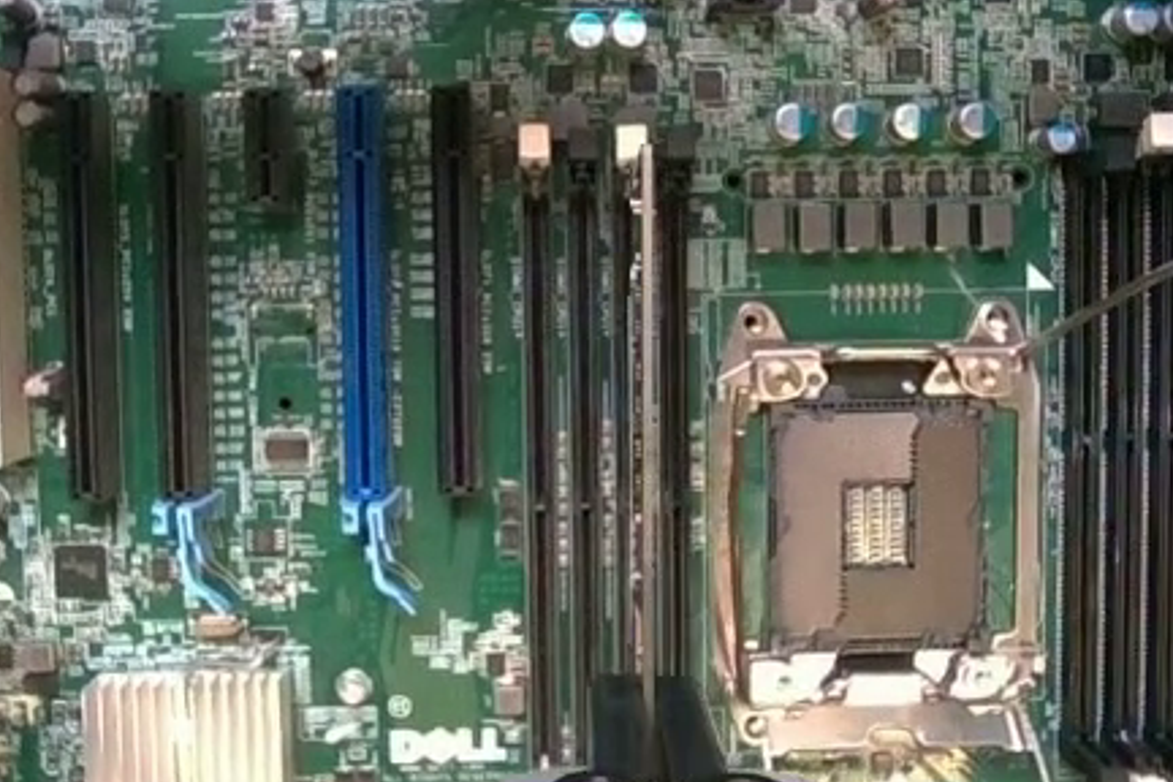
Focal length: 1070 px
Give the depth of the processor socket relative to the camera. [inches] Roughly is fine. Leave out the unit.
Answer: 10
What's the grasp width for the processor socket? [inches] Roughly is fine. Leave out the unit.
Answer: 3
